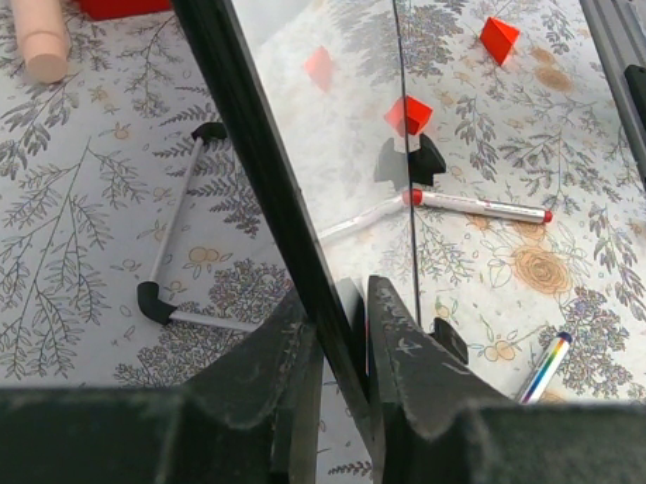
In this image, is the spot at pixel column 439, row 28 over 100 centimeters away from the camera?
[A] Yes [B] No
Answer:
[B] No
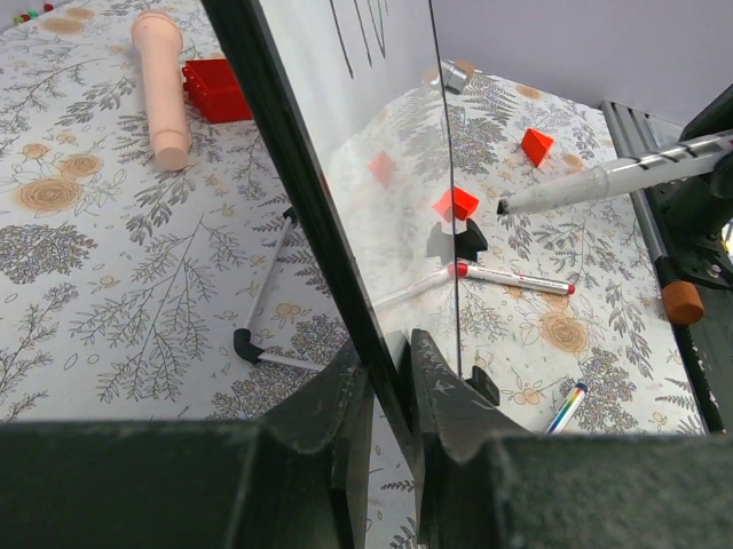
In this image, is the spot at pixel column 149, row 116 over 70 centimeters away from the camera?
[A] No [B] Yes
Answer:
[A] No
